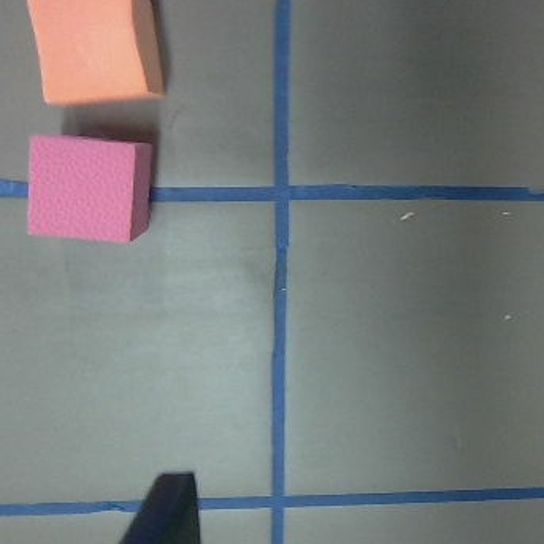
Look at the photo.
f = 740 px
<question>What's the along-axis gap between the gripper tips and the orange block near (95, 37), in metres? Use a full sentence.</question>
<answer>The remaining forward travel before the fingers are even with the orange block near (95, 37) is 0.291 metres.</answer>
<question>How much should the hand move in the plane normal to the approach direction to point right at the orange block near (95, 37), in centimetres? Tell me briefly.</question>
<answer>The gripper should go 17.3 centimetres left and 12.8 centimetres up.</answer>
